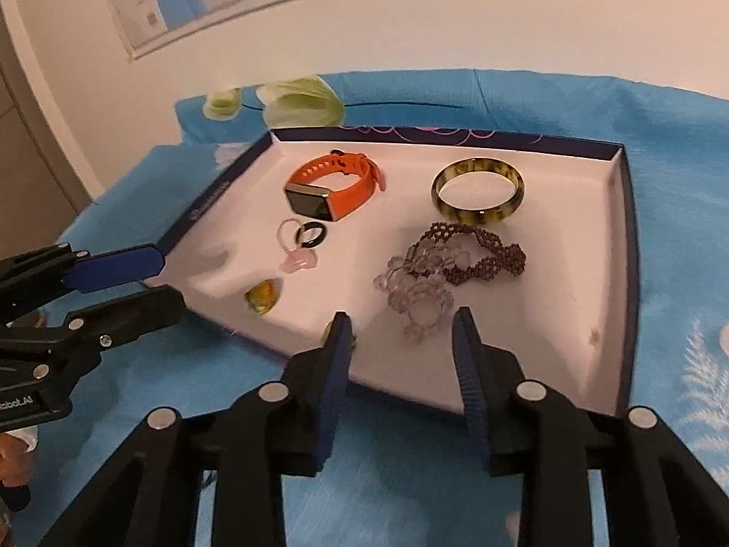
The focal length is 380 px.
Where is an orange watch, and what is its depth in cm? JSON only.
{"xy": [310, 201], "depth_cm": 25.0}
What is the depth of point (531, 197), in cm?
23.3
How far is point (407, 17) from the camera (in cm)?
29.9
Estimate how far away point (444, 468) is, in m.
0.132
